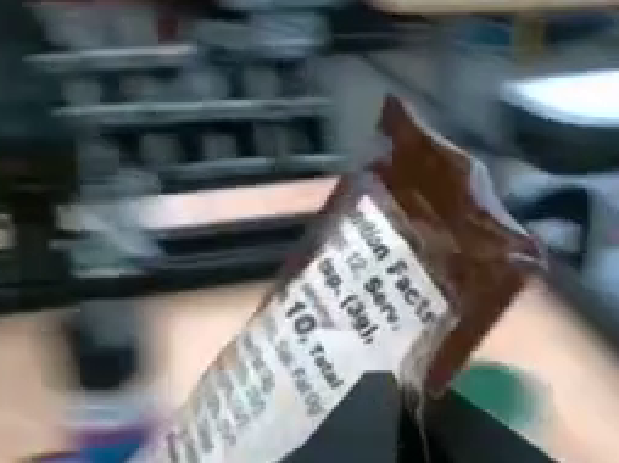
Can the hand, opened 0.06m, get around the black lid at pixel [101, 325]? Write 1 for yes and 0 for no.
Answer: 1
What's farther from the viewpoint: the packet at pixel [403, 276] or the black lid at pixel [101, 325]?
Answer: The black lid lies farther out.
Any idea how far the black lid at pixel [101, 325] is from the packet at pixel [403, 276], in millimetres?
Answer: The distance is about 257mm.
